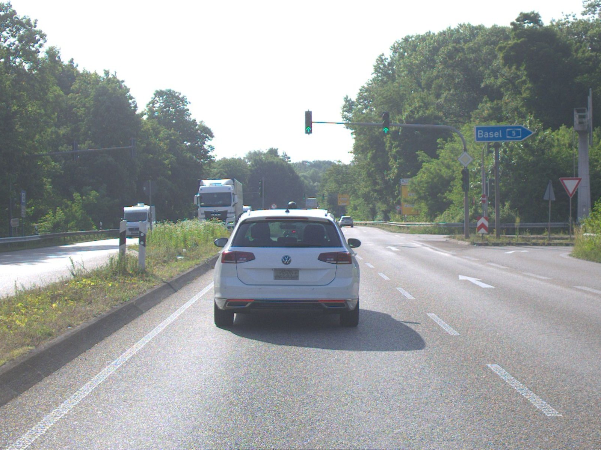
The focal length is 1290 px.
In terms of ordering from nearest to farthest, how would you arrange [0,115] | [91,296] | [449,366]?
[449,366]
[91,296]
[0,115]

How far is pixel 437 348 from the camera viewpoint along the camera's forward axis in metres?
14.0

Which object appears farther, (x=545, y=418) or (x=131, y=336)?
(x=131, y=336)

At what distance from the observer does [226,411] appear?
9.53 meters

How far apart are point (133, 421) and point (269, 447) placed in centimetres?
144

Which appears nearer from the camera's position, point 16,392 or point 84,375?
point 16,392

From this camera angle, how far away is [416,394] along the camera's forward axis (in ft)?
34.3

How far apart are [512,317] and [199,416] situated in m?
9.63

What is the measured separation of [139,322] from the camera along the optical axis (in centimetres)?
1663

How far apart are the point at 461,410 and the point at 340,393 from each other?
1.12 metres

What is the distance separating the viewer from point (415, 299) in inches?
837

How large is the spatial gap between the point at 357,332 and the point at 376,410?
5359mm

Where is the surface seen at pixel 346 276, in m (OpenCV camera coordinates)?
(0.52, 0.58, 14.47)

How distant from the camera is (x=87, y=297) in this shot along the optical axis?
1799 cm

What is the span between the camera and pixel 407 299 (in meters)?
21.2

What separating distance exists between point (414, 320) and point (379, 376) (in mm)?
5785

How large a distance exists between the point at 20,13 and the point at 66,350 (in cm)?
6974

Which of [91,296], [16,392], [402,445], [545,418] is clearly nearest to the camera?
[402,445]

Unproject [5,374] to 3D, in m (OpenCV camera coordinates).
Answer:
(-2.40, 1.21, 10.47)

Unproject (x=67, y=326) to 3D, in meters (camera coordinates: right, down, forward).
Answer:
(-2.55, 1.11, 14.09)

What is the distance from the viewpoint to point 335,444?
8.28 meters

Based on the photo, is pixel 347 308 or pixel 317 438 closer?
pixel 317 438

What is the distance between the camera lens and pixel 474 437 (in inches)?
336
